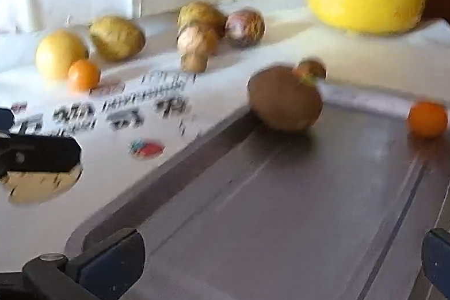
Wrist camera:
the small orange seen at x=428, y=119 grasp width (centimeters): 4
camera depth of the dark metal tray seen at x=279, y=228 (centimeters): 26
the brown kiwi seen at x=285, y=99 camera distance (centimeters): 34
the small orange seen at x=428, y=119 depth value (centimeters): 34
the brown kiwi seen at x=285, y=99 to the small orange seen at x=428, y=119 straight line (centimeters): 12
